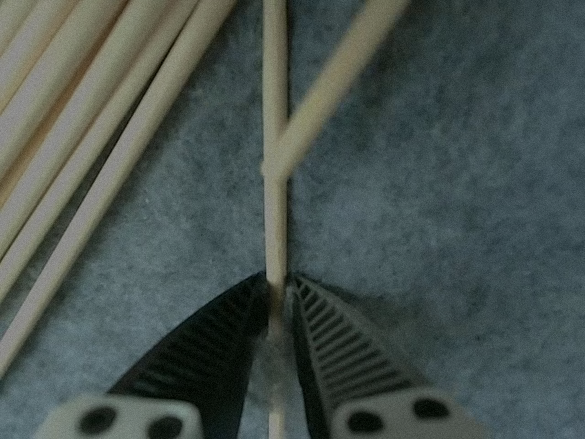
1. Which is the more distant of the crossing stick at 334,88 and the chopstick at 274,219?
For the crossing stick at 334,88 versus the chopstick at 274,219, the deeper object is the chopstick.
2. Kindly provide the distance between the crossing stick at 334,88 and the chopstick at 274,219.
The crossing stick at 334,88 and the chopstick at 274,219 are 40mm apart.
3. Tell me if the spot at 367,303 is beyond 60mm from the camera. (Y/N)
Y
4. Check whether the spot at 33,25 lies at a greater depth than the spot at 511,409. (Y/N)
N
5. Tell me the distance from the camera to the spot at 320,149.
The z-distance from the camera to the spot at 320,149 is 101mm.
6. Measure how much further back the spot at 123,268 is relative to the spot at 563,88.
The offset in depth of the spot at 123,268 relative to the spot at 563,88 is 28mm.
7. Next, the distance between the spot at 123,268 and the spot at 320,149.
In the real scene, the spot at 123,268 and the spot at 320,149 are separated by 66mm, point to point.
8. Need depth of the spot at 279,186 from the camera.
The camera sees the spot at 279,186 at a depth of 103mm.
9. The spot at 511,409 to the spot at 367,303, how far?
The direct distance between the spot at 511,409 and the spot at 367,303 works out to 64mm.
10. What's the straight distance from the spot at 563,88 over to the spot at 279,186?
The distance separating the spot at 563,88 and the spot at 279,186 is roughly 67mm.
